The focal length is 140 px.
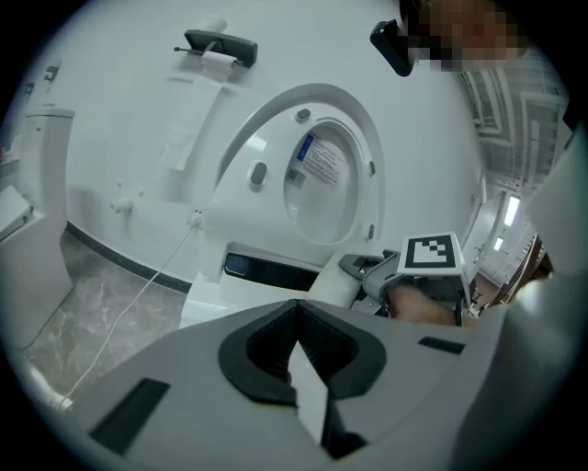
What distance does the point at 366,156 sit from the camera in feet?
1.07

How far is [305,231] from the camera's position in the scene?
0.36 metres

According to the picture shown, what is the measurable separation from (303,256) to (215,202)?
0.607ft

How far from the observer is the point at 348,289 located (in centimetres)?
20.5

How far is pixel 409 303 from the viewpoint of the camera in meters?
0.11

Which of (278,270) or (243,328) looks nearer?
(243,328)

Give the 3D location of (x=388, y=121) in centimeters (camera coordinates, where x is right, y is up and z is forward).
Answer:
(44.1, 53.2, 47.0)

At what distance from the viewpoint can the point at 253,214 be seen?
21.3cm

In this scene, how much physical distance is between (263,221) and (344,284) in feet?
0.56

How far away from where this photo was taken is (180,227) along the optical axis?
46.9 cm

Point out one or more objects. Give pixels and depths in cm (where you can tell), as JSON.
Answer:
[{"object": "paper holder", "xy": [220, 43]}, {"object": "toilet", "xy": [267, 275], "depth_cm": 26.9}]

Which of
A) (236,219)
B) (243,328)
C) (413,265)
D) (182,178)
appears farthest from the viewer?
(182,178)

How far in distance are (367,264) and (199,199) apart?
0.56 m

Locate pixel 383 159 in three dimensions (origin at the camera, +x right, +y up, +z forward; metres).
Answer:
(0.272, 0.229, 0.351)

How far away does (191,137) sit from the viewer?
0.32m

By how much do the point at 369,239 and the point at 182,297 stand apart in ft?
2.82

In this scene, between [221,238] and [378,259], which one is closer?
[378,259]

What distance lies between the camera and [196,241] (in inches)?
19.95
